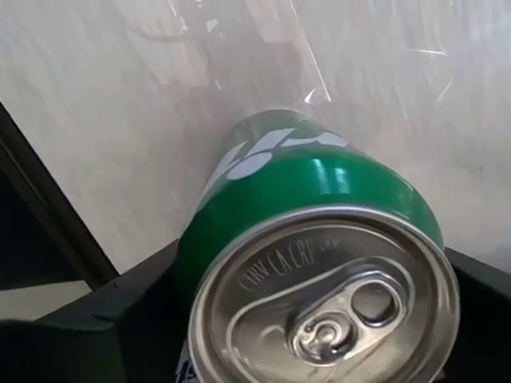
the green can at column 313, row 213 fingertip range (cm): 4.7
